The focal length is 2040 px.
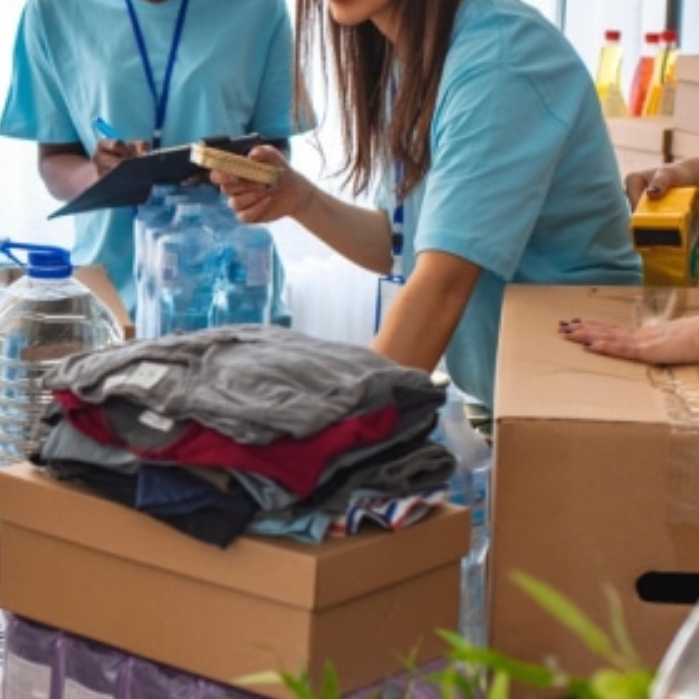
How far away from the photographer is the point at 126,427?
1422 mm

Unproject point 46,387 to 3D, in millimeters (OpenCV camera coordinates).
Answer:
(-221, 27, 1478)

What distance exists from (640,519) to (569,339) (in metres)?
0.29

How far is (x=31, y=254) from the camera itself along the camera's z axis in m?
2.16

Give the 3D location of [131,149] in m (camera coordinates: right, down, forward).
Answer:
(-0.31, -0.28, 2.87)

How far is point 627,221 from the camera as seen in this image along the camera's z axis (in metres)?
2.20

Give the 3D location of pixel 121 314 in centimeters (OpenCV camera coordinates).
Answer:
(-30, -5, 269)

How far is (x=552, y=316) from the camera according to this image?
1821 mm

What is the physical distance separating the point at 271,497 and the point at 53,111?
190cm

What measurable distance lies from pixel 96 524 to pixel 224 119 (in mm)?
1750

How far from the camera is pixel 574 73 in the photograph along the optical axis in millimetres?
2137

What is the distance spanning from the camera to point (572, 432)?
1.46 m

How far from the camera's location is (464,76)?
2112 mm

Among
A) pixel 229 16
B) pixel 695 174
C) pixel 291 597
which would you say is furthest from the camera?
pixel 229 16

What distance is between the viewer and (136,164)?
2.38 metres

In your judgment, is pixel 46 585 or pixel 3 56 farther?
pixel 3 56

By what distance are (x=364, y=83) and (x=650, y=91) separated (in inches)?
62.2

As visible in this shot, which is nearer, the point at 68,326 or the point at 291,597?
the point at 291,597

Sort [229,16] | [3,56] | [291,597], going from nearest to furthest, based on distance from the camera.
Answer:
[291,597], [229,16], [3,56]

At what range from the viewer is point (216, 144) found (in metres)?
2.44

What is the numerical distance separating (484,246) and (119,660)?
743 mm

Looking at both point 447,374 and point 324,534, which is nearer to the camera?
point 324,534

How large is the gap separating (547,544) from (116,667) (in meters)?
0.32
